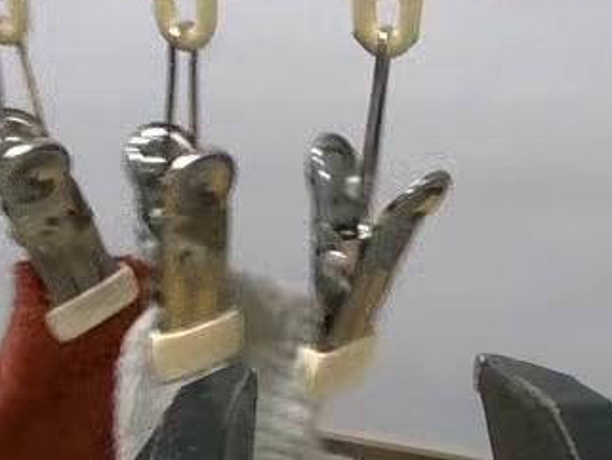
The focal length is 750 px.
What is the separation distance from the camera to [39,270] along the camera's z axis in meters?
0.188

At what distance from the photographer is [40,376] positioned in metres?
0.195

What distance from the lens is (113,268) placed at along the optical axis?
0.196 metres

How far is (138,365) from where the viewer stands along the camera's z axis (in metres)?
0.162

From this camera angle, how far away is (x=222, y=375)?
0.298ft

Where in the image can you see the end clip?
(363,241)

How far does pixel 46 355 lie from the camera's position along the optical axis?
0.194m

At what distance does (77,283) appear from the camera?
0.191 metres

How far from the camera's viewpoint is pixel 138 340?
164mm
